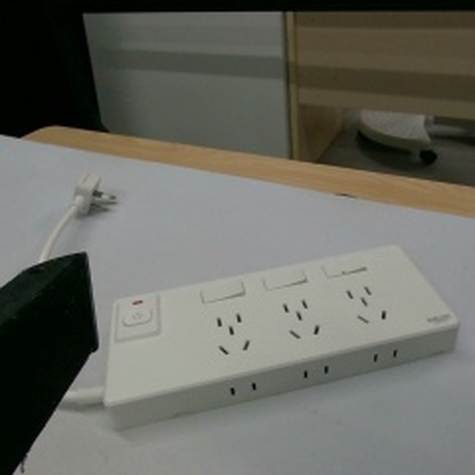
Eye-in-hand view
Query: The white power strip — real length? Give it in millimetres. Return JSON.
Result: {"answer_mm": 212}
Query: What's the distance from my viewpoint to the white power strip? Give it in millimetres. Return JSON.
Result: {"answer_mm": 263}
